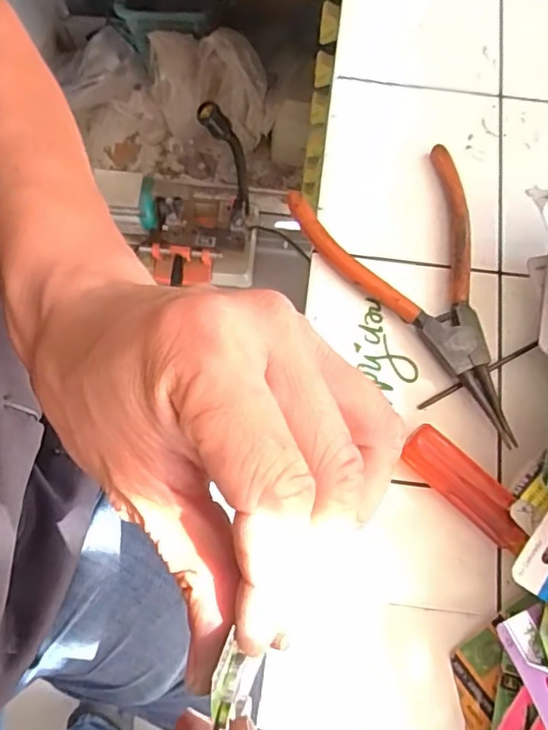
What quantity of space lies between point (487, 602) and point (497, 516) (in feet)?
0.13

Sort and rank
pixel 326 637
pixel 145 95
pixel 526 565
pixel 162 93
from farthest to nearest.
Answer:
pixel 145 95
pixel 162 93
pixel 326 637
pixel 526 565

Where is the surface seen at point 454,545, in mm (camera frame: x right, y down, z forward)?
(84, 84, 253)

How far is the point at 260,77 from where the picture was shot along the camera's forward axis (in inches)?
34.44

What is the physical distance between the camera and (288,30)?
3.149 feet

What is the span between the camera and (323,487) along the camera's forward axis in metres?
0.13

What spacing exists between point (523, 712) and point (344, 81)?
0.34m

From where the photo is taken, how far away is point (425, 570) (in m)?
0.25

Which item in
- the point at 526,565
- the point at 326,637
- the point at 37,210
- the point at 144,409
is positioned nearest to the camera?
the point at 144,409

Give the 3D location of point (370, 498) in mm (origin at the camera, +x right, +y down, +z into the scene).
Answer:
(28, 38, 156)

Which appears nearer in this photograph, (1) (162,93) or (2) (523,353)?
(2) (523,353)

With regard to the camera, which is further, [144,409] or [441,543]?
[441,543]

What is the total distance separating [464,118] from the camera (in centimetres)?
32.1

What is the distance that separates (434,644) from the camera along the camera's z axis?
24.4 cm

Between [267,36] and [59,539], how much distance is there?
3.084ft

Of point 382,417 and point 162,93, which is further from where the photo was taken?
point 162,93

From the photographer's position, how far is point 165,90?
934 mm

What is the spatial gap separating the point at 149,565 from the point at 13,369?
18.1 centimetres

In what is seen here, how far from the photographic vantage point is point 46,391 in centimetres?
15.5

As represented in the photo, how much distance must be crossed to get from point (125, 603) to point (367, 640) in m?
0.20

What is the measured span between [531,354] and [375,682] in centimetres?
17.4

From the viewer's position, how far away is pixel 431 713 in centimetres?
23.6

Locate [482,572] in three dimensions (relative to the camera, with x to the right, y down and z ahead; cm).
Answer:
(9.6, 9.6, 25.0)
